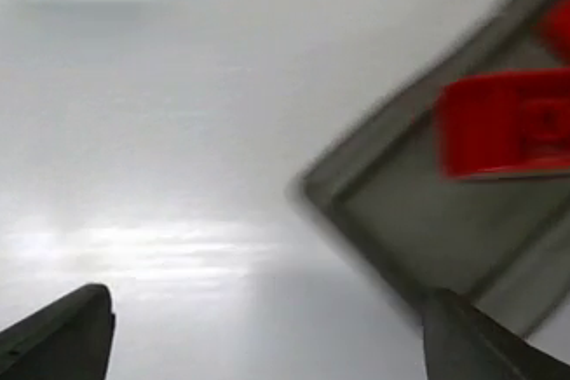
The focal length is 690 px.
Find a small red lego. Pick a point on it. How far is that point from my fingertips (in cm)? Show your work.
Where the fingertips would meet: at (264, 304), depth ≈ 14.9 cm
Small red lego: at (525, 121), depth ≈ 22.1 cm
Forward = object depth - fingertip depth = 22.1 - 14.9 = 7.2 cm
Right of the fingertips ≈ 8.2 cm
Down from the fingertips ≈ -5.0 cm
Distance = √(forward² + right² + down²) = √(7.2² + 8.2² + (-5.0)²) = 12.0 cm
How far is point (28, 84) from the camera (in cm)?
27.8
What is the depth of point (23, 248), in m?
0.275
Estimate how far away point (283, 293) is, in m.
0.266
